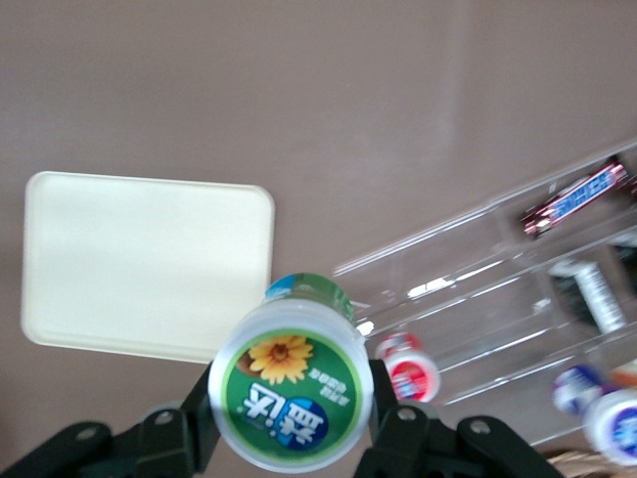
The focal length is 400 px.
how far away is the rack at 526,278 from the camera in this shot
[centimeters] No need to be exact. Approximately 54 cm
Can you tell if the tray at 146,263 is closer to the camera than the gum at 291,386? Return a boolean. False
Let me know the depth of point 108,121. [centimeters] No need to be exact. Approximately 59 cm
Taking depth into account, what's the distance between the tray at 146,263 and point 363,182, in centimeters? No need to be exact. Approximately 35 cm
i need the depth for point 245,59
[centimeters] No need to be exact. Approximately 57 cm
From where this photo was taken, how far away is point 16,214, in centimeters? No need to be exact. Approximately 61 cm
